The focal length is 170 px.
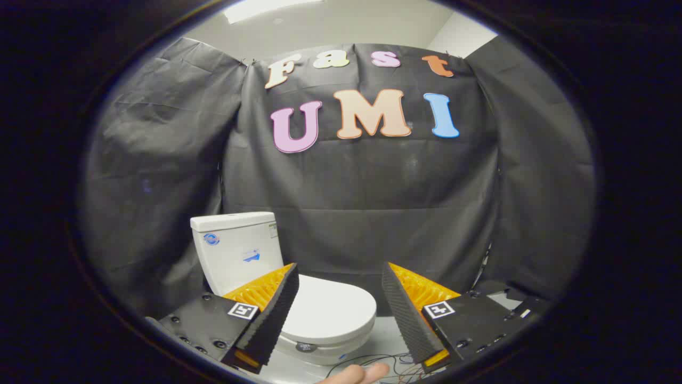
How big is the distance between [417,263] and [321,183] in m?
0.635

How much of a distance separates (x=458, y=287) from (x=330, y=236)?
31.14 inches

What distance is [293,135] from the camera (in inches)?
31.15

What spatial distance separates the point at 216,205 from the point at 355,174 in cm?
77.2

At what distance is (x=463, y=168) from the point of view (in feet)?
2.253

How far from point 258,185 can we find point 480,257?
127.4cm

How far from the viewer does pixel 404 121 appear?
0.689 meters

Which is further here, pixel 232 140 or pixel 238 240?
pixel 232 140

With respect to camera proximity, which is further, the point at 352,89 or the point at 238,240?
the point at 352,89

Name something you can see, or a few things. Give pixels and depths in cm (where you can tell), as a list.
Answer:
- closed toilet lid (330,309)
- tank (237,247): 48.3 cm

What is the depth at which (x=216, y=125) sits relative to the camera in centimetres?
71.1

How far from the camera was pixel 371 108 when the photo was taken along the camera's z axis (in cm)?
69.4

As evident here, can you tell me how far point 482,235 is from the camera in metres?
0.681

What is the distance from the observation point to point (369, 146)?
2.428 ft

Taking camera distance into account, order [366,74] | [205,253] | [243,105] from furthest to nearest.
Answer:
[243,105]
[366,74]
[205,253]

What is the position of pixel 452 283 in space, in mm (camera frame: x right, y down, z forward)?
(575, 519, 701)

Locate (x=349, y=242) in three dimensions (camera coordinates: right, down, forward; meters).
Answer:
(0.018, 0.227, 0.775)

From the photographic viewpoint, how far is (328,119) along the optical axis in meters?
0.739
